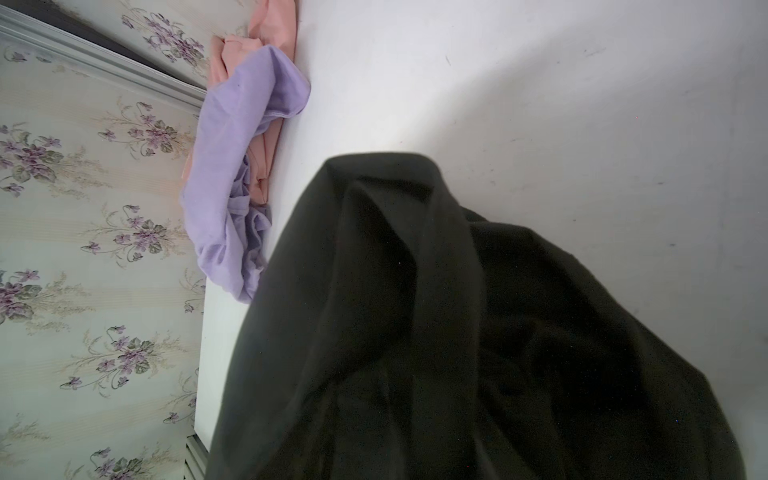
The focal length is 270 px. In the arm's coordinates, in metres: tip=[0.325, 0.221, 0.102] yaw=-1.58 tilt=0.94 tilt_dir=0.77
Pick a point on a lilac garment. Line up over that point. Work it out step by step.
Lilac garment: pixel (265, 92)
Going straight down, the gripper lands at: (495, 345)
Gap right in the picture ~ -0.245 m
Gap up in the picture ~ 0.249 m
Picture right, in the arm's axes = (cos(yaw), sin(yaw)) = (cos(-1.58), sin(-1.58)) = (-0.009, -1.000)
Picture up, in the arm's axes = (-sin(yaw), cos(yaw)) = (1.000, -0.009)
Move = gap right * picture right + gap up * picture up = -0.245 * (-0.009, -1.000) + 0.249 * (1.000, -0.009) = (0.251, 0.243) m
New position = tip + move = (0.325, 0.221) + (0.251, 0.243) = (0.576, 0.464) m
Length of the move = sqrt(0.251**2 + 0.243**2) = 0.349 m
Lined up already (within 0.02 m)? 0.349 >= 0.02, so no
